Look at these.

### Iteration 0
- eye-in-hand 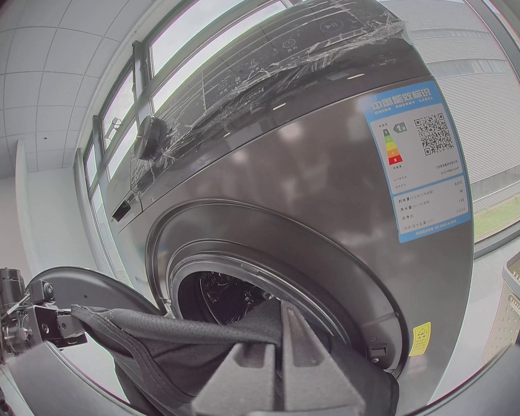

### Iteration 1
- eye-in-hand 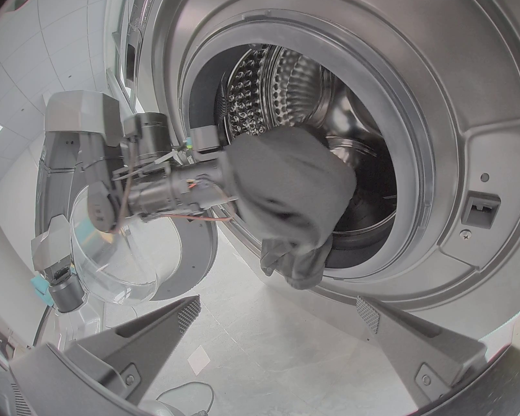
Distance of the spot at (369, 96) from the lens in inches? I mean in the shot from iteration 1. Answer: 2.6
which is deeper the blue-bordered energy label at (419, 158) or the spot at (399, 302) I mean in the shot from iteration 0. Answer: spot at (399, 302)
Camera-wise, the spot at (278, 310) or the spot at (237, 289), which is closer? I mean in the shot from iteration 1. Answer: spot at (278, 310)
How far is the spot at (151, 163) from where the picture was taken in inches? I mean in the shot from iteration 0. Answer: 7.7
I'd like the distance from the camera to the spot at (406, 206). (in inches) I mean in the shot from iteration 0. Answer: 3.7
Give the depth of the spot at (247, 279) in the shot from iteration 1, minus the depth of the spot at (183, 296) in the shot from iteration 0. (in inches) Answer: 11.3
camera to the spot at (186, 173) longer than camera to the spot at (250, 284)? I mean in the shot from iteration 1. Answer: no
